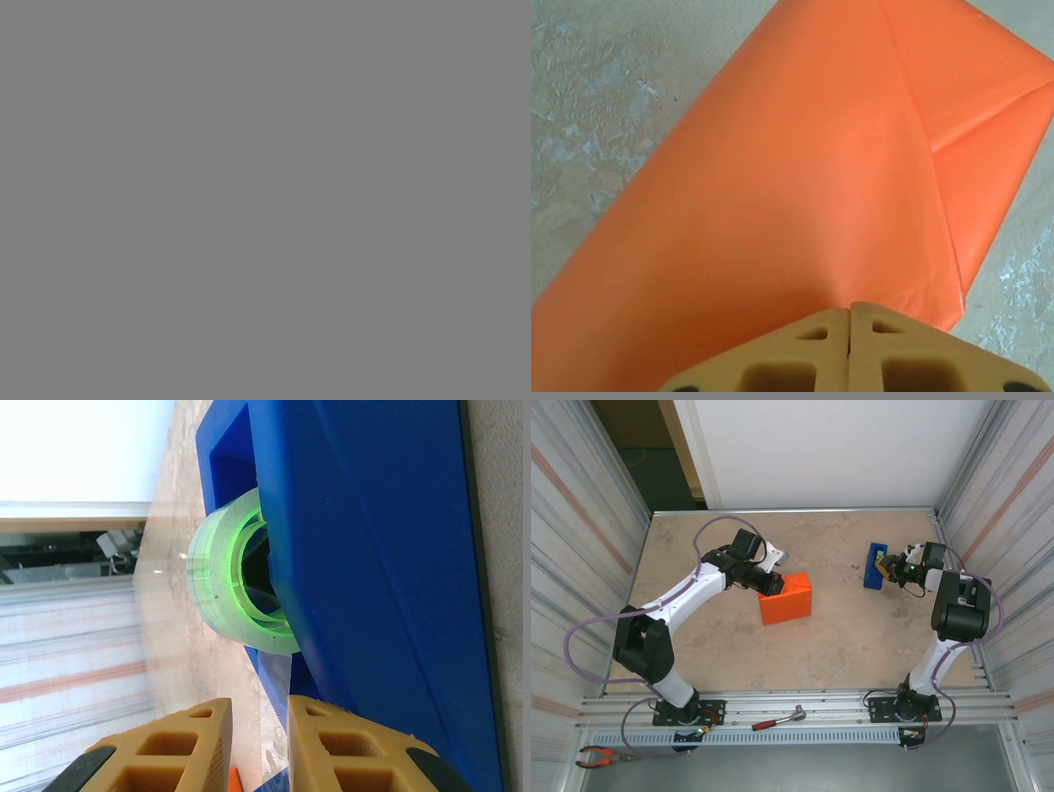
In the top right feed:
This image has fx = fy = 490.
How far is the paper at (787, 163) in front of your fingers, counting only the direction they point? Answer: 14 mm
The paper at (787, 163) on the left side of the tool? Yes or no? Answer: yes
